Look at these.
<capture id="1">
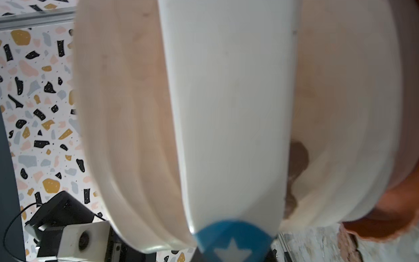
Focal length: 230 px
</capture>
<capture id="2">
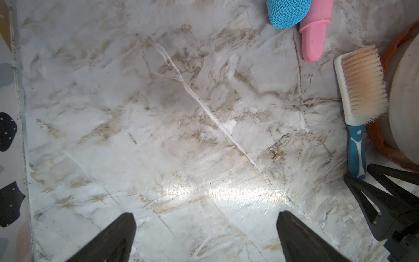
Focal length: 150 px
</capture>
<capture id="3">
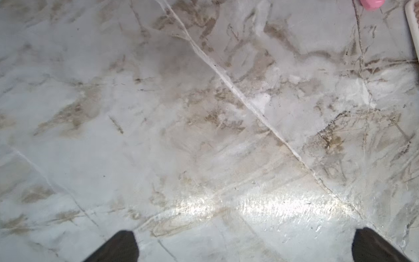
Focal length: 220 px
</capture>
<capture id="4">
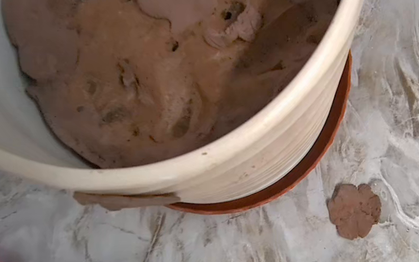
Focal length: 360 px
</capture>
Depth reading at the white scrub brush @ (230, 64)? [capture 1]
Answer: That's 5.2 cm.
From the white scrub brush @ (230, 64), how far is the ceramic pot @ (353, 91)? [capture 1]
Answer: Approximately 6.8 cm.
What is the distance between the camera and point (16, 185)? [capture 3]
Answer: Maybe 22.3 cm.
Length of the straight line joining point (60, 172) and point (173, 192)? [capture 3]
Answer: About 9.7 cm, straight-line.
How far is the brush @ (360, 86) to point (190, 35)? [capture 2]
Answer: Looks like 22.9 cm.
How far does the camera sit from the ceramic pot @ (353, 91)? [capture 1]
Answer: Approximately 9.0 cm.
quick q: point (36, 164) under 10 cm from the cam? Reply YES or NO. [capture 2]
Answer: NO
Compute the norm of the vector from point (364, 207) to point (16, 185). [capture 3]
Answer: I'd say 32.8 cm.
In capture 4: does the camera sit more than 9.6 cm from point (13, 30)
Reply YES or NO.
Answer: YES
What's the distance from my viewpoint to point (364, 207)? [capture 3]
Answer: Estimated at 22.0 cm.
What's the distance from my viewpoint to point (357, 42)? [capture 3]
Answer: About 19.3 cm from the camera.
